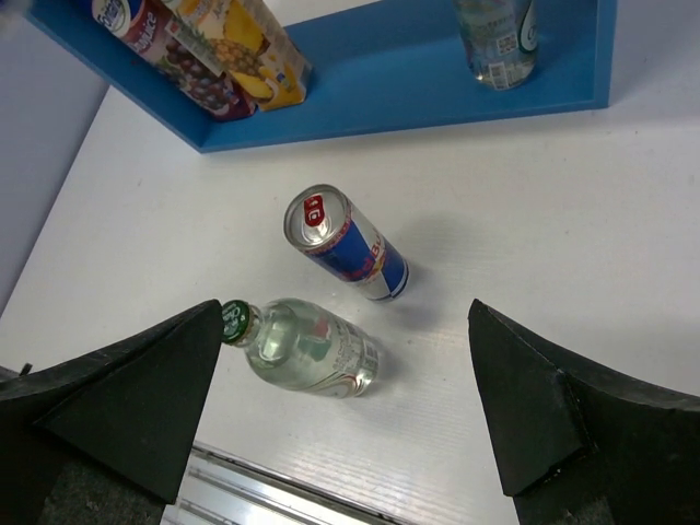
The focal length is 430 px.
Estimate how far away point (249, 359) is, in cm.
28.1
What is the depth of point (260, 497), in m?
0.389
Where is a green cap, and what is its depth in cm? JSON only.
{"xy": [236, 311], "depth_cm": 25.8}
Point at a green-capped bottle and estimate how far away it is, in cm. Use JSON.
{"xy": [300, 347], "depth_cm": 28.3}
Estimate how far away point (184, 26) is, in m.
0.466
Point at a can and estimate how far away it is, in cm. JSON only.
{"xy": [326, 226], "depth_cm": 29.9}
